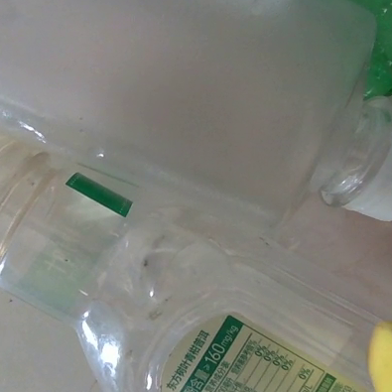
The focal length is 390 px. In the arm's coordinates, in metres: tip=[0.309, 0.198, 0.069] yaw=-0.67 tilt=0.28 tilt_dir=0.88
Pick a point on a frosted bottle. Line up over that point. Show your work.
Frosted bottle: pixel (149, 74)
Spot straight below the gripper: (172, 343)
Gap right in the image ≈ -0.006 m
Gap up in the image ≈ 0.062 m
Image right, in the arm's axes = (cos(yaw), sin(yaw)) = (cos(-0.67), sin(-0.67)) = (0.784, -0.621)
Image up, in the arm's axes = (-sin(yaw), cos(yaw)) = (0.621, 0.784)
Move = gap right * image right + gap up * image up = -0.006 * (0.784, -0.621) + 0.062 * (0.621, 0.784) = (0.034, 0.052) m
Target = tip + move = (0.309, 0.198) + (0.034, 0.052) = (0.343, 0.250) m
Distance to move = sqrt(0.034^2 + 0.052^2) = 0.062 m
Lined up before the move (within 0.02 m)? 0.062 >= 0.02, so no
